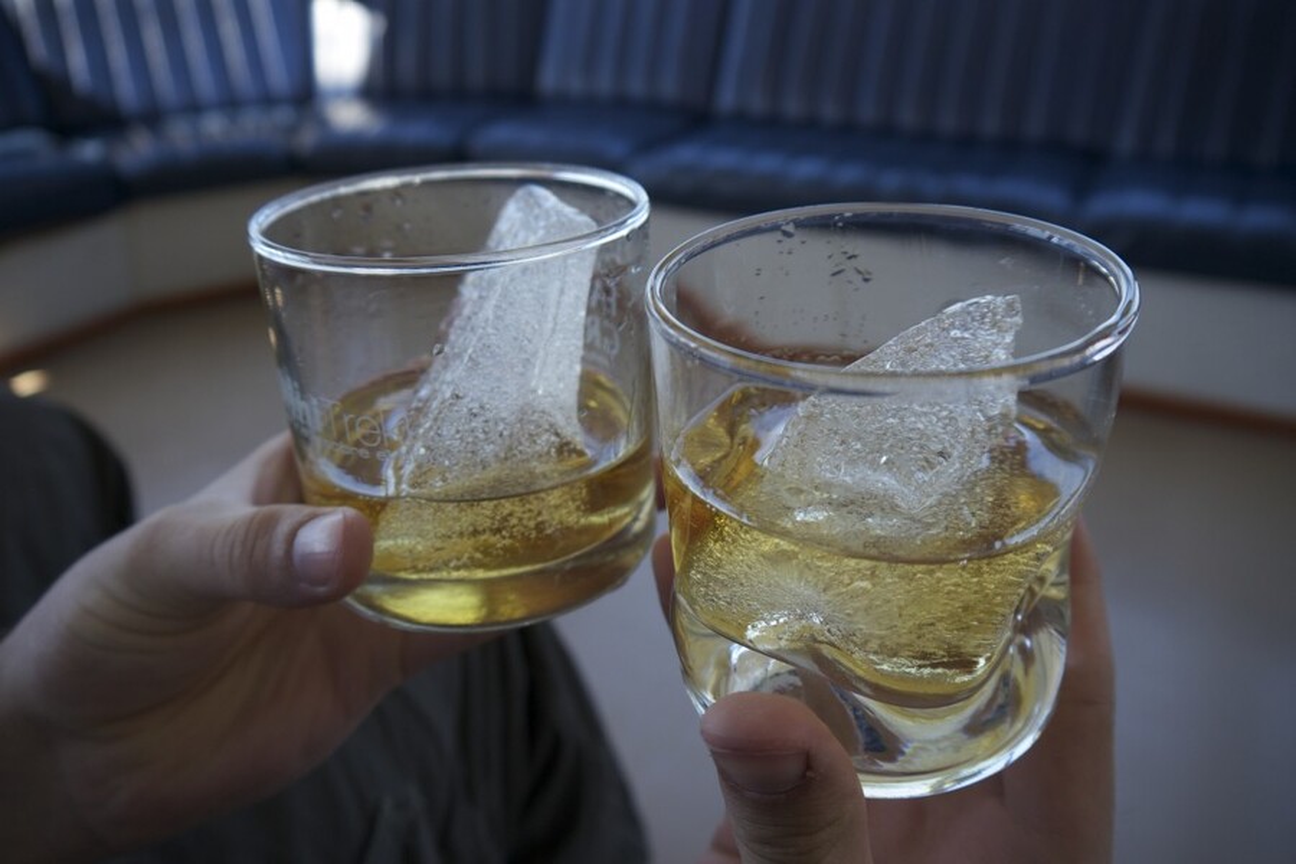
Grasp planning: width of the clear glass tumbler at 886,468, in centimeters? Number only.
7.6

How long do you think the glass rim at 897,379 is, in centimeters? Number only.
8.0

